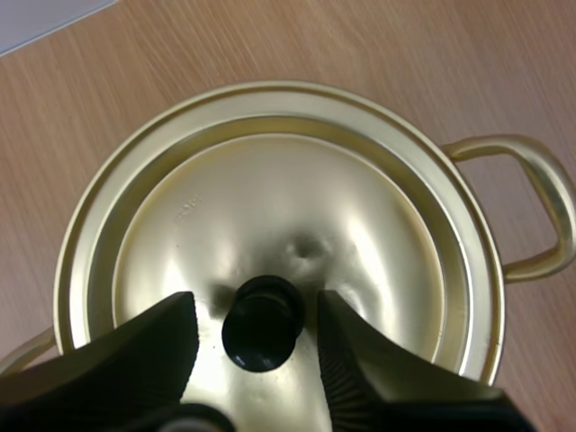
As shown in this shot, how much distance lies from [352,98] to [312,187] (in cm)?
3.7

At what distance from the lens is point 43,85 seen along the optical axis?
0.206m

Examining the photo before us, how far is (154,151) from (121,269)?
0.051 m

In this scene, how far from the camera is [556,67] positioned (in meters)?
0.193

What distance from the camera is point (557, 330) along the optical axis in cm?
19.4

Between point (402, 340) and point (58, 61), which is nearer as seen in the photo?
point (402, 340)

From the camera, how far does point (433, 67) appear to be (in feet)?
0.644

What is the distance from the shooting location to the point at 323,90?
133 millimetres

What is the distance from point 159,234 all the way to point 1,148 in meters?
0.146

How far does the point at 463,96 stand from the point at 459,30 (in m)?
0.038

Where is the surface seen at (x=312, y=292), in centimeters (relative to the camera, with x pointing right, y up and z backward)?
(0.7, -2.9, -13.3)

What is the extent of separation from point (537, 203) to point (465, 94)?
2.90 inches

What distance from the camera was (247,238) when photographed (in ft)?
0.447

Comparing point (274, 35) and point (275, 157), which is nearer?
point (275, 157)

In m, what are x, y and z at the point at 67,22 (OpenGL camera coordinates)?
(-0.133, 0.113, -0.203)

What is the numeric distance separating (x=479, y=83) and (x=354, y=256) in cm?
13.6

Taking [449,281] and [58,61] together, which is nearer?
[449,281]

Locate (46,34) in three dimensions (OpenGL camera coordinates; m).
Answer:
(-0.146, 0.107, -0.204)

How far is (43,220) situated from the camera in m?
0.207

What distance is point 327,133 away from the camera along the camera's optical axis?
0.441 ft

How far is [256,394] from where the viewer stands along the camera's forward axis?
134 mm
